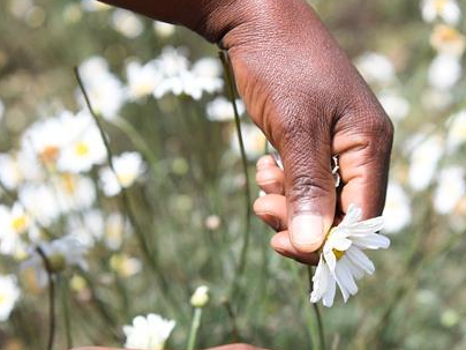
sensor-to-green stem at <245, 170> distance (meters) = 0.590
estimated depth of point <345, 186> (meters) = 0.526
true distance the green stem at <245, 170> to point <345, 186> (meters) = 0.083
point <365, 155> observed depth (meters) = 0.526
